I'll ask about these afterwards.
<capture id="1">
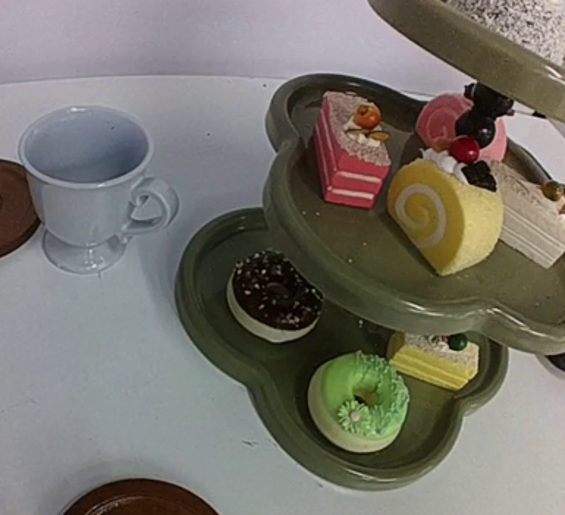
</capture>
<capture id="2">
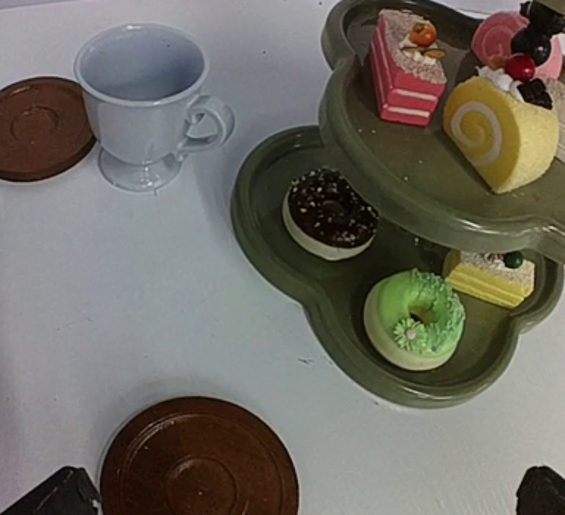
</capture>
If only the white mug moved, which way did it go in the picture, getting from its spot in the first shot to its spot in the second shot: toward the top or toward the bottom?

toward the top

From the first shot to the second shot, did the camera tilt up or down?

down

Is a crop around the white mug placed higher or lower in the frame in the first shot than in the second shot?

lower

